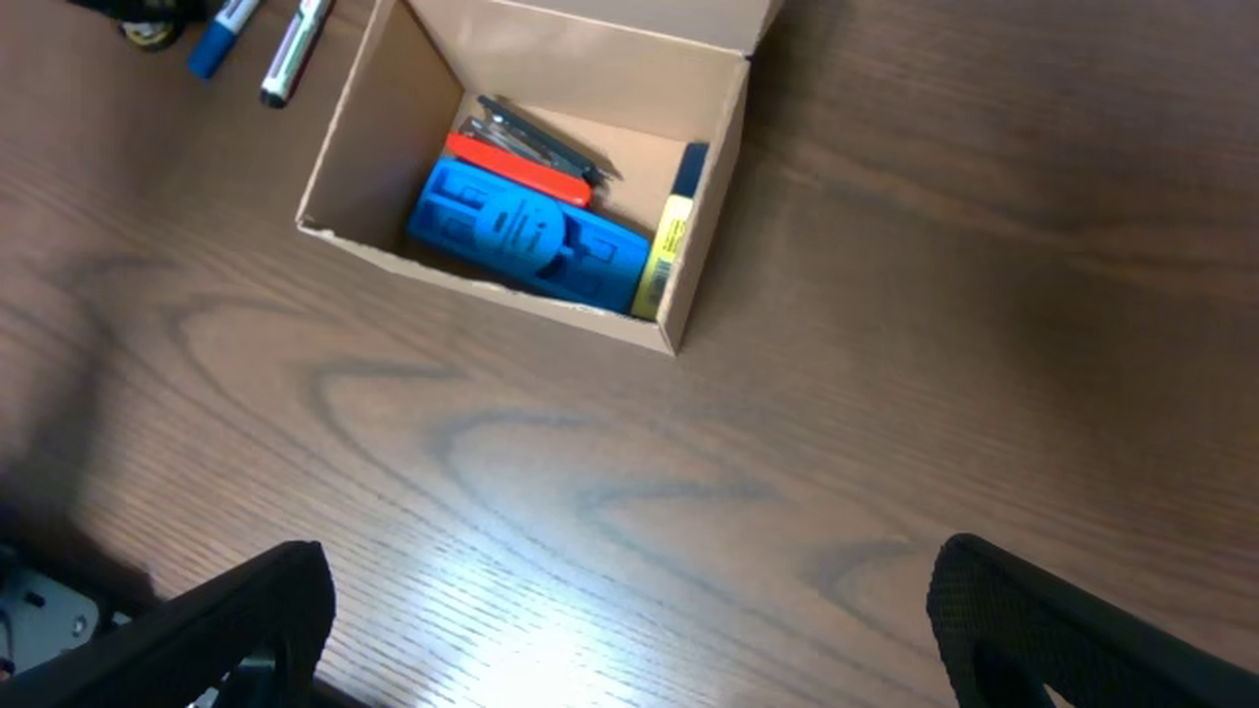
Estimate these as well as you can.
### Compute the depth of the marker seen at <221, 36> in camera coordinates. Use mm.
439 millimeters

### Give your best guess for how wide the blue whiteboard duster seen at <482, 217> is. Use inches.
2.0 inches

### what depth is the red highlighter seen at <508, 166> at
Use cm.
38.3 centimeters

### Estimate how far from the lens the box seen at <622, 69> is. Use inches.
13.3 inches

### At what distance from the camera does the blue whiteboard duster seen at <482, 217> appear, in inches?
14.8 inches

